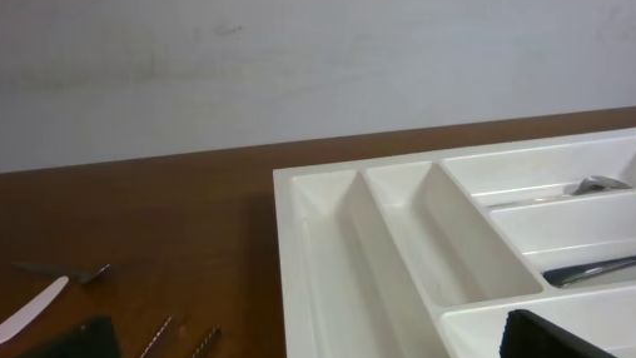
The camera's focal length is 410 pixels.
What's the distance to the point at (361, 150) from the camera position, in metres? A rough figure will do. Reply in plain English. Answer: The z-distance from the camera to the point at (361, 150) is 0.58m.
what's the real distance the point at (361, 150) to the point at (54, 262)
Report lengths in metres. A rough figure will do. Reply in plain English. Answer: The distance of the point at (361, 150) from the point at (54, 262) is about 0.39m.
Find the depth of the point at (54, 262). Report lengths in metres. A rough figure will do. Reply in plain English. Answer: In camera coordinates, the point at (54, 262) has a depth of 0.40m.
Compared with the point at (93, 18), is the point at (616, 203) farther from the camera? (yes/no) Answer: No
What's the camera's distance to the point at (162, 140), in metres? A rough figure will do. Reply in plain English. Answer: The camera depth at the point at (162, 140) is 0.60m.
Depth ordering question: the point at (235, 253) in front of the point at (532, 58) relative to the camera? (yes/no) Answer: Yes
